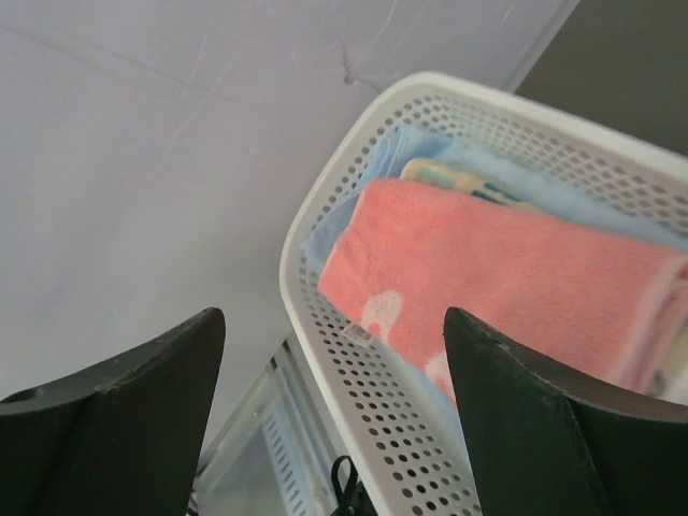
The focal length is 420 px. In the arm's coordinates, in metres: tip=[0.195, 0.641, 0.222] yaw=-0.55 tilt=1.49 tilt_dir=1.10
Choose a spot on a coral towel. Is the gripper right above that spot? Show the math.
Coral towel: at (593, 298)
Where the gripper would land: (517, 391)
Offset right in the picture: about 0.052 m
Offset up in the picture: about 0.034 m
Picture right, in the arm's axes = (cos(yaw), sin(yaw)) = (cos(-0.55), sin(-0.55)) = (0.853, -0.523)
Picture up, in the arm's axes = (-sin(yaw), cos(yaw)) = (0.523, 0.853)
Move = offset right * picture right + offset up * picture up = 0.052 * (0.853, -0.523) + 0.034 * (0.523, 0.853) = (0.062, 0.002) m
Goal = tip + move = (0.195, 0.641) + (0.062, 0.002) = (0.257, 0.643) m
Distance to move = sqrt(0.062^2 + 0.002^2) = 0.062 m
Lined up (within 0.02 m)? 0.062 >= 0.02, so no
